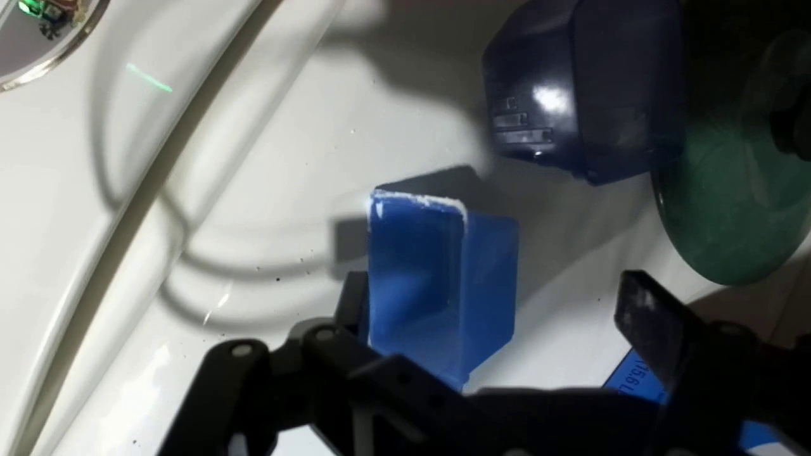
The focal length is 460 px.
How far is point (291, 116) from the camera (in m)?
0.19
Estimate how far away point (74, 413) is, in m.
0.18
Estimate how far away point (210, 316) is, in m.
0.19
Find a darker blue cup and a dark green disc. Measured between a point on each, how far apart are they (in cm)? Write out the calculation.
Darker blue cup: pixel (583, 88), depth ≈ 17.8 cm
Dark green disc: pixel (729, 221), depth ≈ 32.8 cm
Gap across the image ≈ 16.7 cm
Depth gap = 32.8 - 17.8 = 15.0 cm
Distance = √(gap across the image² + depth gap²) = √(16.7² + 15.0²) = 22.4 cm
